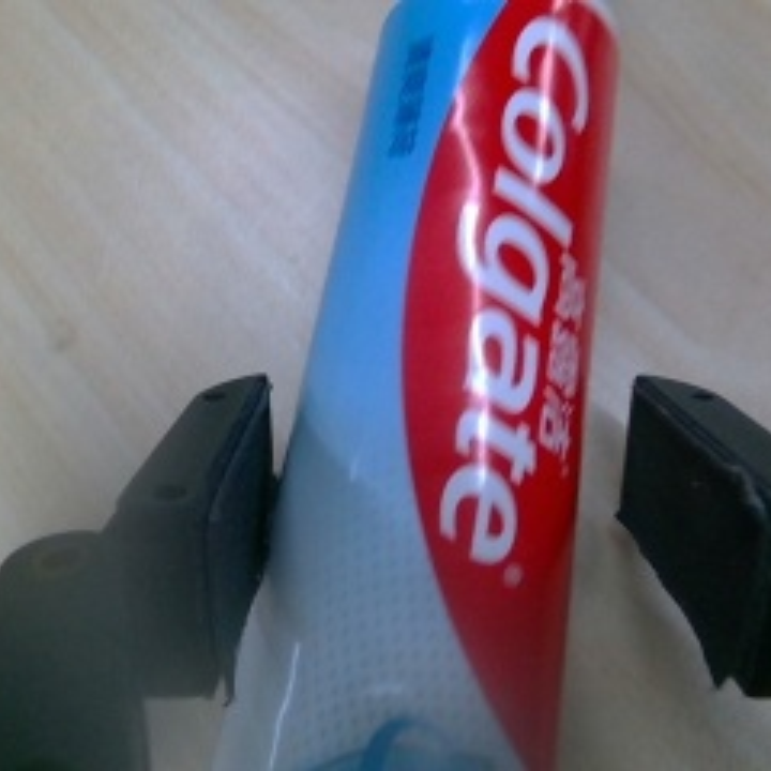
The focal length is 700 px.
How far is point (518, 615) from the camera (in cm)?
7.2
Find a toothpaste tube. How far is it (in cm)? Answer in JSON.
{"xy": [399, 660], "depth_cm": 7.0}
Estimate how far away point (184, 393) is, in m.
0.12
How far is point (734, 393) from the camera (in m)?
0.12
